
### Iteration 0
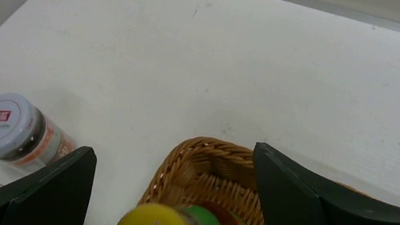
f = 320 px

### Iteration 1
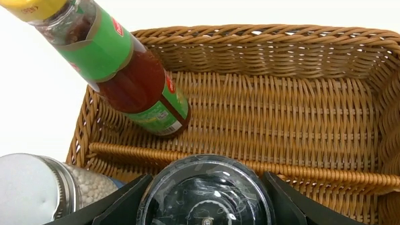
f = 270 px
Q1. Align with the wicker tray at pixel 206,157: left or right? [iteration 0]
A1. I'm going with right.

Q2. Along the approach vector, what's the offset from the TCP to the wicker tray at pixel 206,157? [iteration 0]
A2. Around 7.3 centimeters forward.

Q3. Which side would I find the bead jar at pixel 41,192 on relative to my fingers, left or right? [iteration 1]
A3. Pretty sure it's left.

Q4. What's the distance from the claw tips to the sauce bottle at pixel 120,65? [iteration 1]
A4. I'd put it at 8.7 centimeters.

